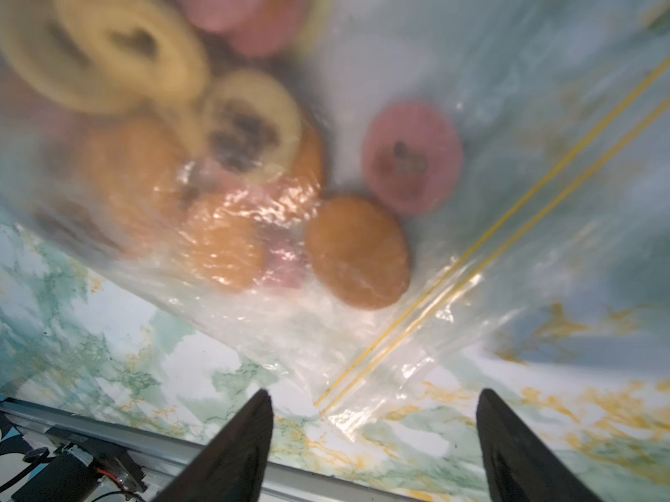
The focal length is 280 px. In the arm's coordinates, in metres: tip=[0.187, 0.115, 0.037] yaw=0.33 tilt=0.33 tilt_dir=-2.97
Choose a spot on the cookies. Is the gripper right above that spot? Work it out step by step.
Cookies: at (357, 251)
Where the gripper would land: (390, 345)
Offset right in the picture ~ -0.014 m
Offset up in the picture ~ 0.040 m
Picture right, in the arm's axes = (cos(yaw), sin(yaw)) = (cos(0.33), sin(0.33)) = (0.946, 0.324)
Picture up, in the arm's axes = (-sin(yaw), cos(yaw)) = (-0.324, 0.946)
Move = offset right * picture right + offset up * picture up = -0.014 * (0.946, 0.324) + 0.040 * (-0.324, 0.946) = (-0.026, 0.033) m
Goal = tip + move = (0.187, 0.115) + (-0.026, 0.033) = (0.161, 0.148) m
Distance to move = sqrt((-0.026)**2 + 0.033**2) = 0.042 m
Lined up (within 0.02 m)? 0.042 >= 0.02, so no
